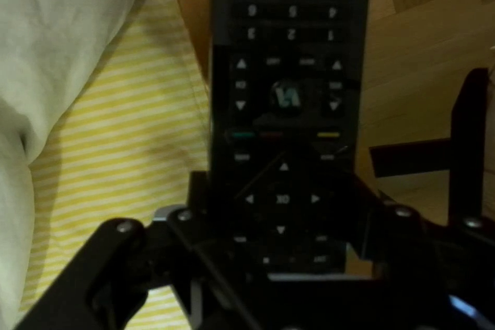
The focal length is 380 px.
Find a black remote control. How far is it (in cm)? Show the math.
Position in the image: (289, 2)
Edges: (211, 111), (358, 115)
Apparent size = √((358 − 211)² + (115 − 111)²) = 147 px
Actual size ≈ 5.5 cm
Depth = focal length × actual size ÷ apparent size = 380 × 5.5 ÷ 147 = 14.2 cm
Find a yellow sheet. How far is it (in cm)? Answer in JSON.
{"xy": [115, 163], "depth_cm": 28.0}
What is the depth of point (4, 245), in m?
0.226
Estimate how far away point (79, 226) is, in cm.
29.1
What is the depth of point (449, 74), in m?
1.105
